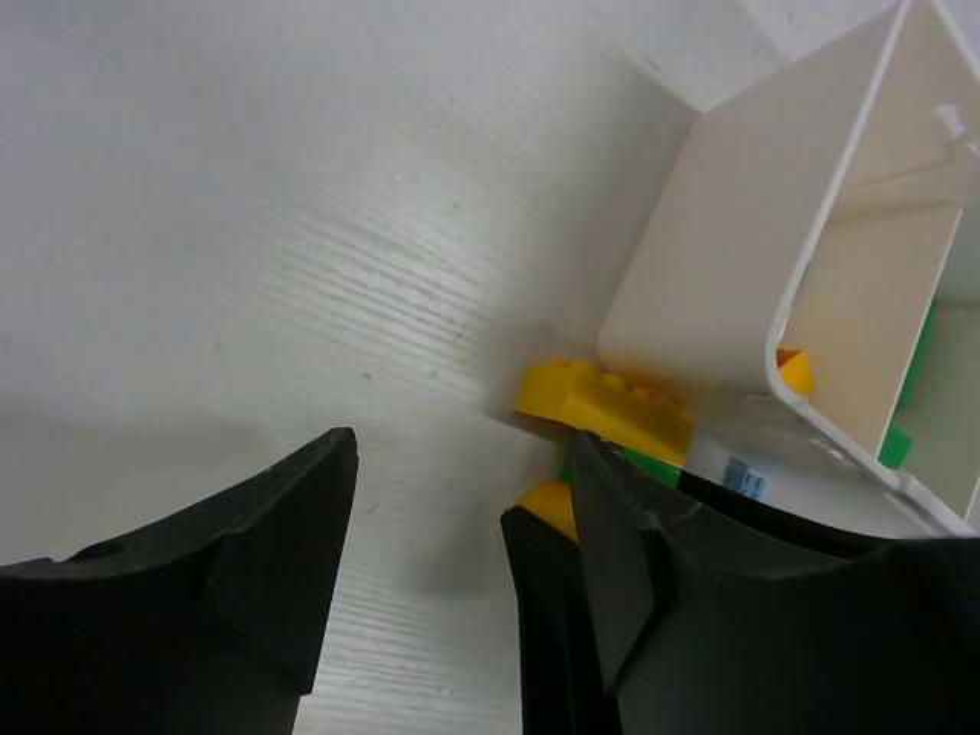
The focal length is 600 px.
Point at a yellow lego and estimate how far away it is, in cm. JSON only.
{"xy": [562, 391], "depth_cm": 20.8}
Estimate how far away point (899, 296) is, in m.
0.252
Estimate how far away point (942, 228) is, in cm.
25.0
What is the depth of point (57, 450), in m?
0.163
